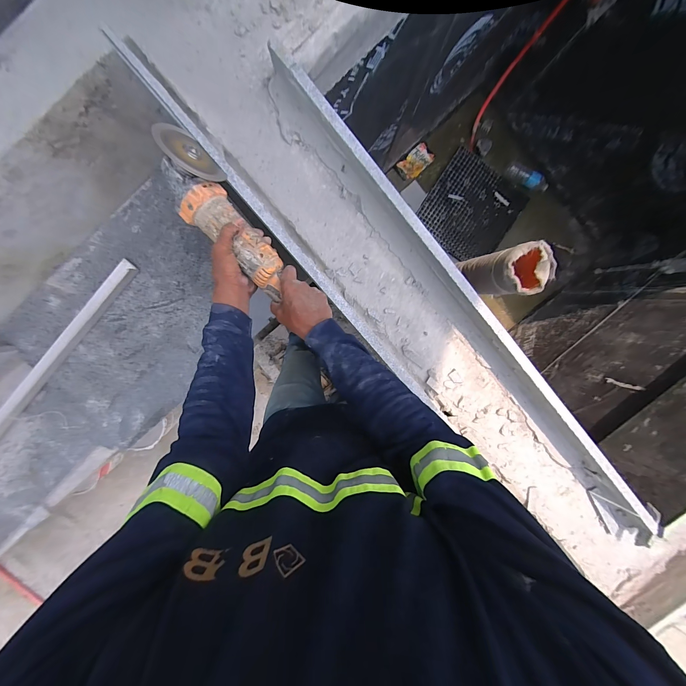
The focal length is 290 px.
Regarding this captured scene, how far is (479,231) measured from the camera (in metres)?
1.558

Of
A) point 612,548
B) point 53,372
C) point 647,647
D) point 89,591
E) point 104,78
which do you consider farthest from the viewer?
point 53,372

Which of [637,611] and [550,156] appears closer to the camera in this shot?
[637,611]

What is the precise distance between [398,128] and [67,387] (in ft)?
4.696

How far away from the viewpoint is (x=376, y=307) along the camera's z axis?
1.922 feet

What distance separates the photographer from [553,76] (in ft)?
3.834

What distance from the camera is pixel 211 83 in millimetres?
515

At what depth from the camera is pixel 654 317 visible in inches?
40.46

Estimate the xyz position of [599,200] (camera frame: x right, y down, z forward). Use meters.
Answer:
(1.208, -0.671, 1.354)

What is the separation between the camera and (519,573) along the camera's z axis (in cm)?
20.9

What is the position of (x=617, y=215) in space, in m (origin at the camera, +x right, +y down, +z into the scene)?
(1.272, -0.593, 1.335)

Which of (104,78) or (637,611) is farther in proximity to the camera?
(637,611)

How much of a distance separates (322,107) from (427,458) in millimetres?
555

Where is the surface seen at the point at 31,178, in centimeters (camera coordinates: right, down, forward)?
(-61.8, -32.5, 57.1)

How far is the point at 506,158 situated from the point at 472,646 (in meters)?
1.991

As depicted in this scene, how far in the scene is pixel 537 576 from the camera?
206 millimetres

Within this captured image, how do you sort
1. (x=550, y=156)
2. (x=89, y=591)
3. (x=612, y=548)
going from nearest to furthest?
1. (x=89, y=591)
2. (x=612, y=548)
3. (x=550, y=156)

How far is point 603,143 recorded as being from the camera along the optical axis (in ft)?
3.911

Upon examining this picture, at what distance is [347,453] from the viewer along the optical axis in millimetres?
407

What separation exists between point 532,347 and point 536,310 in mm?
327

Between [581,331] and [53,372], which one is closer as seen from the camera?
[53,372]

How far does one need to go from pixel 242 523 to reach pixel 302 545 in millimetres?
67

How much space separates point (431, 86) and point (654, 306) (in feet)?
3.711
